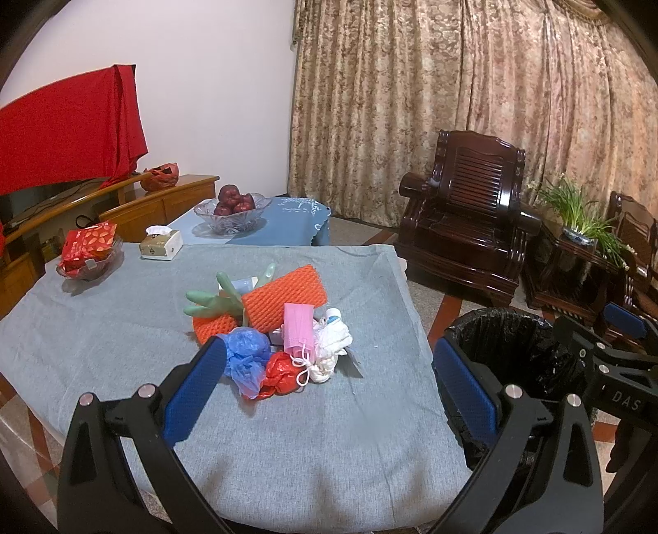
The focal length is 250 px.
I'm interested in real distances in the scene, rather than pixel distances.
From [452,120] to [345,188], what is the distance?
48.18 inches

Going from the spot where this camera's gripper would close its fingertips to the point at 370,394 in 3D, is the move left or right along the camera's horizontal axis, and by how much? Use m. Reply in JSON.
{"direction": "right", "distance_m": 0.053}

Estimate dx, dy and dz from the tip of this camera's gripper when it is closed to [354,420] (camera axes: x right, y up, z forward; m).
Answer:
(0.029, -0.152, 0.142)

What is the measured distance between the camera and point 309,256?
611mm

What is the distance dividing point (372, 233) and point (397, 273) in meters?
1.70

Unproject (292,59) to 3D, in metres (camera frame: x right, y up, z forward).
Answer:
(-0.411, 2.254, 1.997)

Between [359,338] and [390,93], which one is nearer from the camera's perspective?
[359,338]

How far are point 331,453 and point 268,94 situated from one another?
263.8 centimetres

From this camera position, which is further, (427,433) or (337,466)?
(427,433)

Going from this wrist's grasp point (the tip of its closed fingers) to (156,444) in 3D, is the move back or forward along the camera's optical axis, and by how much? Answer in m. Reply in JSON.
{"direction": "back", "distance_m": 0.088}

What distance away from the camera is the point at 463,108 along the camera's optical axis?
58.28 inches

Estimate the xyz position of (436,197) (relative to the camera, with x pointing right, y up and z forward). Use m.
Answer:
(0.788, 0.537, 1.713)

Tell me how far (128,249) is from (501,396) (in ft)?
3.12

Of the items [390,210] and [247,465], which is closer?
[247,465]

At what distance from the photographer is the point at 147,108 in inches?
41.79

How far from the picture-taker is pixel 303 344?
0.997ft

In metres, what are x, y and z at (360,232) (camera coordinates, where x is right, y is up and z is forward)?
(0.265, 0.331, 2.216)

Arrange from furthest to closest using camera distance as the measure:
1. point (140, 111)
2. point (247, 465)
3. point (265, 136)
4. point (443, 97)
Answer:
point (265, 136) > point (443, 97) > point (140, 111) > point (247, 465)

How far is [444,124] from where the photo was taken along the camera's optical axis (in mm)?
1645

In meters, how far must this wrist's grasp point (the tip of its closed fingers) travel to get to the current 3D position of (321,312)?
0.33

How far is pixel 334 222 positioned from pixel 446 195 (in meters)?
1.10

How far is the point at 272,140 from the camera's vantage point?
7.453ft

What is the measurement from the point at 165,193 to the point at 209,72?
1107 mm

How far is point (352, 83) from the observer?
74.63 inches

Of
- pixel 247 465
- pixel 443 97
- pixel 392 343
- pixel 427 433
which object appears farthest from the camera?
pixel 443 97

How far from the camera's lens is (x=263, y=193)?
95.52 inches

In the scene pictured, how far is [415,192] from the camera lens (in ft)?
4.32
